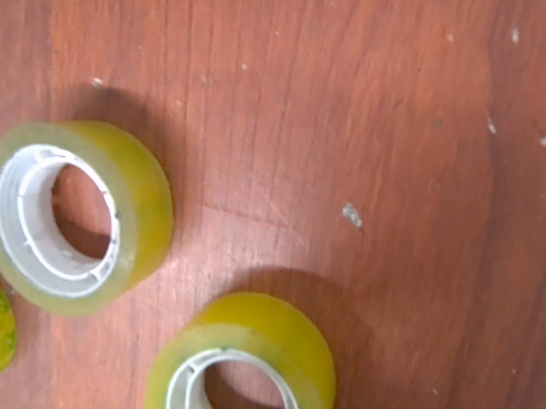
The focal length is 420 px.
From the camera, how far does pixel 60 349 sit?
0.137m

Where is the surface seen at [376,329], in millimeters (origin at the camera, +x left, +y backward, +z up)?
(-27, -105, -30)

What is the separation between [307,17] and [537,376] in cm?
9.7

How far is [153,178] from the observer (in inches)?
4.32

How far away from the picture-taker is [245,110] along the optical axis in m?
0.104

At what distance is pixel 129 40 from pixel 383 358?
0.326 ft

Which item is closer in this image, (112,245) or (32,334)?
(112,245)

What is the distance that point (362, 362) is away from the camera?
10.7 centimetres

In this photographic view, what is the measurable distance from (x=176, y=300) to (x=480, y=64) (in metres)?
0.096

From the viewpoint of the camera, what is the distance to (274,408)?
11.8 cm

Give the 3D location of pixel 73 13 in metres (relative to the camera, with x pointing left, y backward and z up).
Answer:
(0.050, -0.113, 0.045)

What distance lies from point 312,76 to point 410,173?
0.102 ft

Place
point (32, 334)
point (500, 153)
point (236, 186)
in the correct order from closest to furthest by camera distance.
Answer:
point (500, 153), point (236, 186), point (32, 334)

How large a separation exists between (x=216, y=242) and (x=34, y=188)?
0.159 feet

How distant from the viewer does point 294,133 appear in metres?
0.102

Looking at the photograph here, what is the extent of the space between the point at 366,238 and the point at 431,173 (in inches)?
0.83

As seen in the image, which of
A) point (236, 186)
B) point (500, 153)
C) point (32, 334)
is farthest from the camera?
point (32, 334)

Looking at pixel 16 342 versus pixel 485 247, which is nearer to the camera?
pixel 485 247

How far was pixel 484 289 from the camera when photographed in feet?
0.311

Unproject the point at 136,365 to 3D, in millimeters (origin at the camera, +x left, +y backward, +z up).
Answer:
(40, -129, -45)

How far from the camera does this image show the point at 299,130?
10.1 centimetres

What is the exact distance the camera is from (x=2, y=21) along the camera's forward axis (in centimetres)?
12.0

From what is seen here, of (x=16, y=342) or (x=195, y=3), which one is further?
(x=16, y=342)
